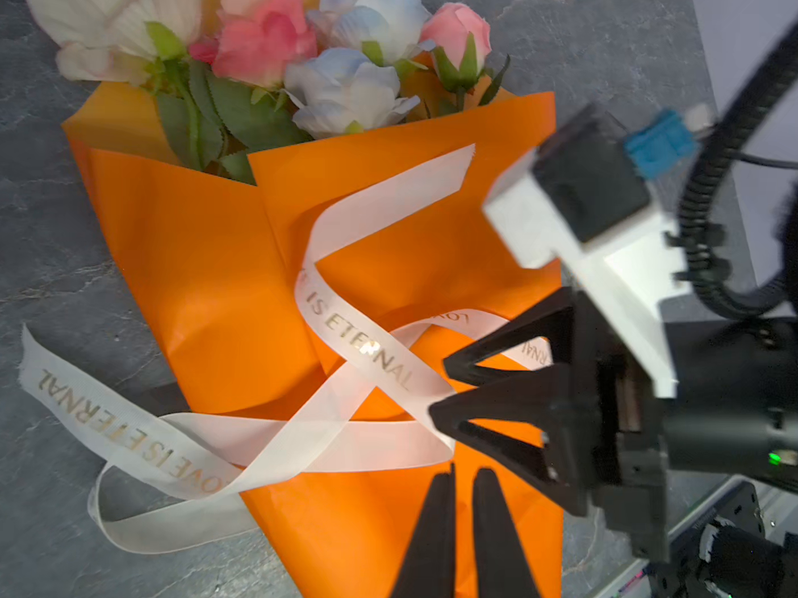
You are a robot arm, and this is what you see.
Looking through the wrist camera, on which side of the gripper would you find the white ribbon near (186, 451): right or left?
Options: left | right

left

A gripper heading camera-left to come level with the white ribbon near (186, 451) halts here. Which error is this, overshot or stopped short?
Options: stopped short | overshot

stopped short

